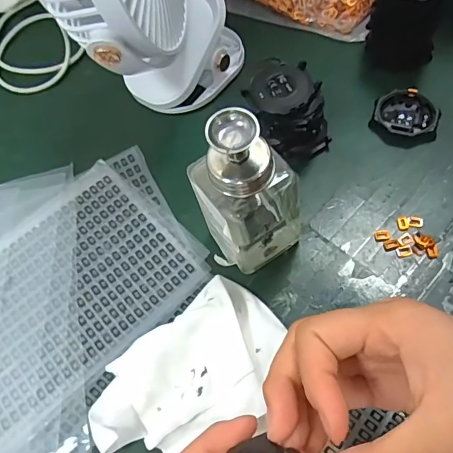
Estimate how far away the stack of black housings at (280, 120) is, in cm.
35.3
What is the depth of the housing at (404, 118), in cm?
37.1
